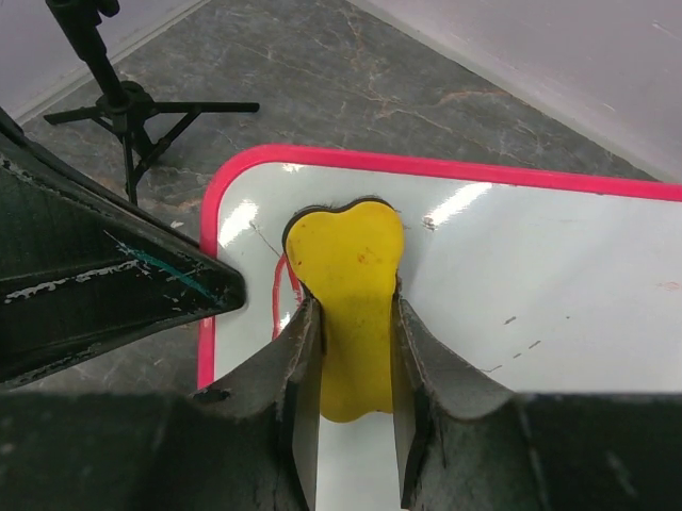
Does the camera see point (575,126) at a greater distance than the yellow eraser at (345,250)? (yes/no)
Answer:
Yes.
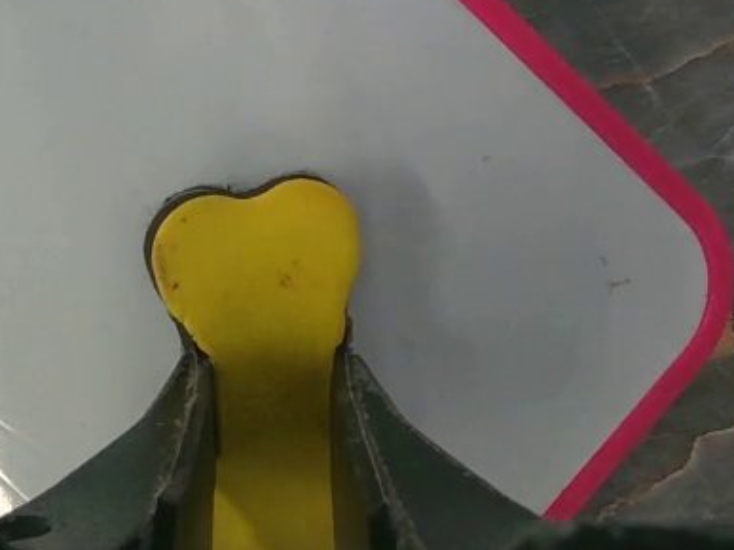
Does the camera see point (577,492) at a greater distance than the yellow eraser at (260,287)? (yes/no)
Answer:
Yes.
